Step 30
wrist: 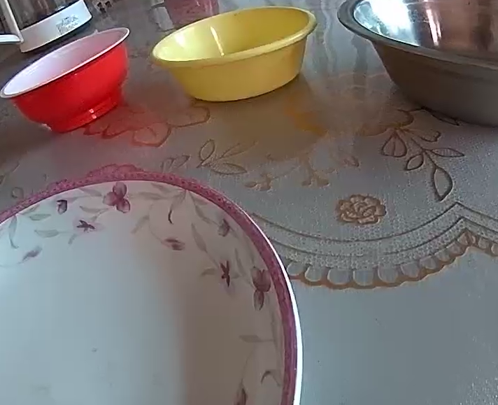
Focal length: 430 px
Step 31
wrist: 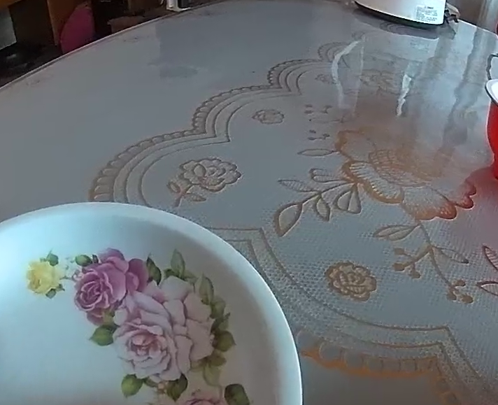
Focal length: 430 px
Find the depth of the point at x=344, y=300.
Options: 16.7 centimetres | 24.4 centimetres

16.7 centimetres

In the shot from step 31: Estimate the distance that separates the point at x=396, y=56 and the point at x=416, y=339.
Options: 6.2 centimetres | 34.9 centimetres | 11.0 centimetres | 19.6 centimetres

34.9 centimetres

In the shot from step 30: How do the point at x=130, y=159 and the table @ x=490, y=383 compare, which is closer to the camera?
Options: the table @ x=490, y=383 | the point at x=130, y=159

the table @ x=490, y=383

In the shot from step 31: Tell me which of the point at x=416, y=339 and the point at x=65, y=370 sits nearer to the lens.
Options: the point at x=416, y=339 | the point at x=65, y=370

the point at x=65, y=370

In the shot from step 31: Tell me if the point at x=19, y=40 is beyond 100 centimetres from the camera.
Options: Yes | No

Yes

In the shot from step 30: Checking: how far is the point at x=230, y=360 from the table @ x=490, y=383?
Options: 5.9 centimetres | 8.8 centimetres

8.8 centimetres

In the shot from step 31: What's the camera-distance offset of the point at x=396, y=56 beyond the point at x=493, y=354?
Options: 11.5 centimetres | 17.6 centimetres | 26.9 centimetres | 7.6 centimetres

26.9 centimetres

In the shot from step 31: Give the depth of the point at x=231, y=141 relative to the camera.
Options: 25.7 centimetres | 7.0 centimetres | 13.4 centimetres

25.7 centimetres

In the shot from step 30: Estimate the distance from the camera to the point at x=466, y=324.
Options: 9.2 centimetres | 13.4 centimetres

13.4 centimetres

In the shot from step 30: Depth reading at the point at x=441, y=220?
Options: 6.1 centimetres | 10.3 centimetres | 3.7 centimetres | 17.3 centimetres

17.3 centimetres

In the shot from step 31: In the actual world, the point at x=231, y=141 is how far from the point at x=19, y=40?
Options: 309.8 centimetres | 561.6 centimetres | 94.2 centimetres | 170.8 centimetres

309.8 centimetres

